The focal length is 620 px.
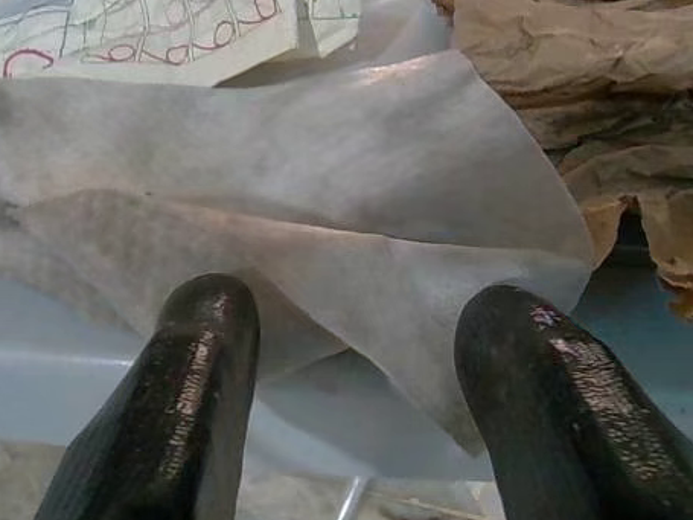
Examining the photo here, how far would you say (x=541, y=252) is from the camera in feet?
0.35

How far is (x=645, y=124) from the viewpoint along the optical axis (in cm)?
12.5

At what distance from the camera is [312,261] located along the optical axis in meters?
0.11

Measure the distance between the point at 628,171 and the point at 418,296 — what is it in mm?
49

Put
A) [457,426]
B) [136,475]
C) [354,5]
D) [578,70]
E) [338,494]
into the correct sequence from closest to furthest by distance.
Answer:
1. [136,475]
2. [457,426]
3. [578,70]
4. [354,5]
5. [338,494]

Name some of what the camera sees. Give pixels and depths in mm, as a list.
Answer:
- thin grey-white sheet (277, 180): 119 mm

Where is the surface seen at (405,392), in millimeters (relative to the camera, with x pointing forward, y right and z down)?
(101, 10, 22)

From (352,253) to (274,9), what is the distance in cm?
7.6

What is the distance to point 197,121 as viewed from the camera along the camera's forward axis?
0.421 ft

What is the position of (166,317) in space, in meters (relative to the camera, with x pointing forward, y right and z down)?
(0.083, -0.025, 0.008)

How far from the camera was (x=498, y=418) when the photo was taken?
0.270 feet

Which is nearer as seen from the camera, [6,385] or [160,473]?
[160,473]

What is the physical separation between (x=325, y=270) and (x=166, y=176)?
3.9cm

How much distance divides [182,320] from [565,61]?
92 millimetres

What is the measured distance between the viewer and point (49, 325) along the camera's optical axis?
0.12 metres

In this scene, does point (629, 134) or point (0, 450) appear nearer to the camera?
point (629, 134)

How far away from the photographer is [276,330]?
0.10 meters

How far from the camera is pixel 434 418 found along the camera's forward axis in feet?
0.33
